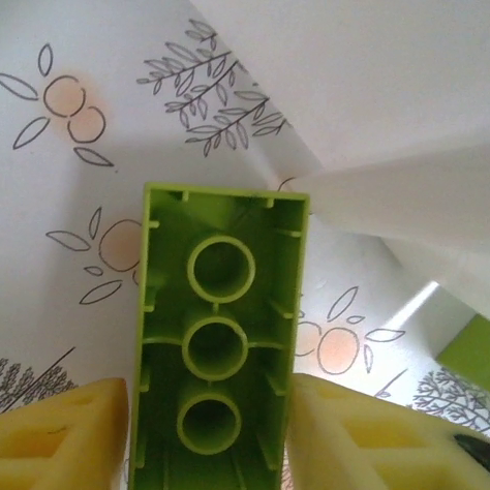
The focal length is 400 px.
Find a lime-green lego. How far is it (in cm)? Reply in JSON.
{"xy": [222, 250], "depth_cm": 8.9}
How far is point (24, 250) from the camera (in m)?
0.096
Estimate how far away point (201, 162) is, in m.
0.097
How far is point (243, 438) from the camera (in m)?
0.092
